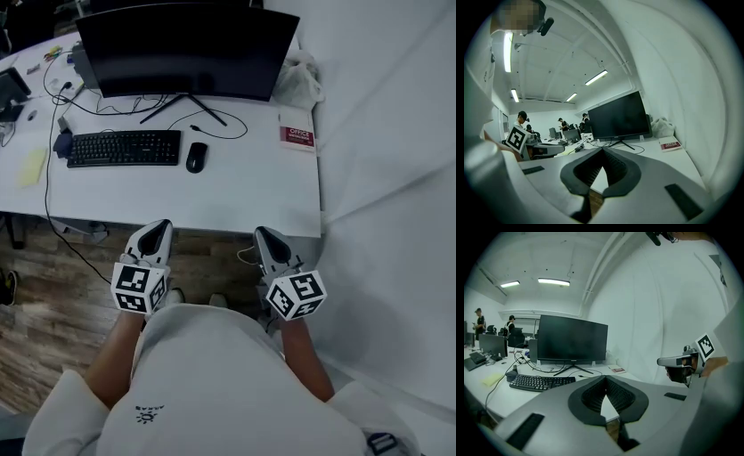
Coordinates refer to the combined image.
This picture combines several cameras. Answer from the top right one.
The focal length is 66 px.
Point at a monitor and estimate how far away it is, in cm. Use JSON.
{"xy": [619, 116], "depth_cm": 58.6}
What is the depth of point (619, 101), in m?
0.582
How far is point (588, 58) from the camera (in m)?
2.043
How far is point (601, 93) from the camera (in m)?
3.671
